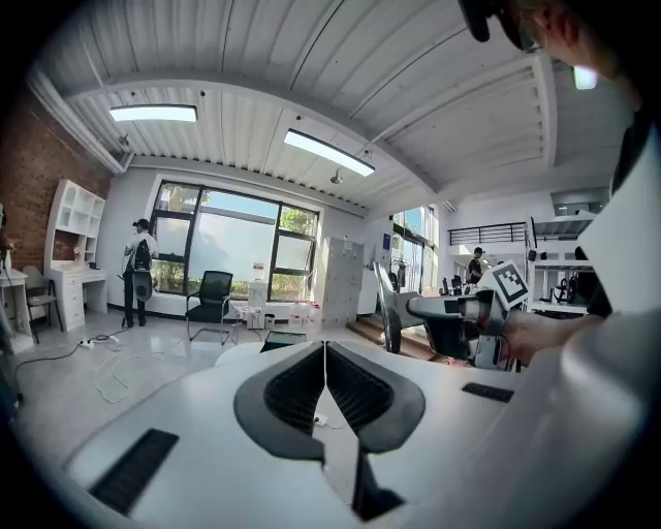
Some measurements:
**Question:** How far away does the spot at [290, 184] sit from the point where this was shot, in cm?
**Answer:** 287 centimeters

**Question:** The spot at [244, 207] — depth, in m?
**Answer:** 2.86 meters

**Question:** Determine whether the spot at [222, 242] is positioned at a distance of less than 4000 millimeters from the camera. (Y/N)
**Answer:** Y

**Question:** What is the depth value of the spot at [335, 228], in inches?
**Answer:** 138 inches

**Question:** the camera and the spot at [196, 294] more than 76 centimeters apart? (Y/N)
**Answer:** Y

